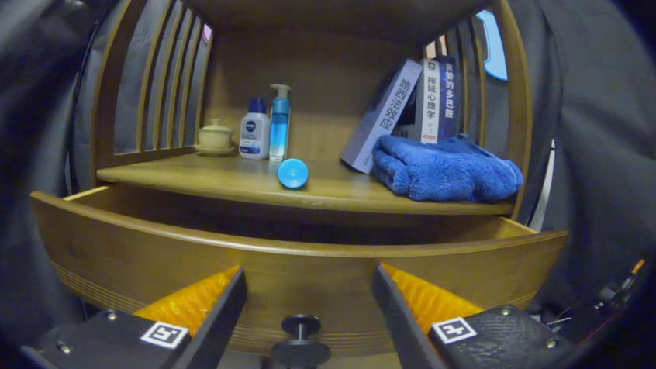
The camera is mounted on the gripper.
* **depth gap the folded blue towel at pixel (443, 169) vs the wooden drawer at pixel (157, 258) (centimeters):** 11
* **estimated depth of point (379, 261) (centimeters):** 15
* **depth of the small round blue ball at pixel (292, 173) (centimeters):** 26
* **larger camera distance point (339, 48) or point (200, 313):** point (339, 48)
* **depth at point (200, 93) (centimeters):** 51
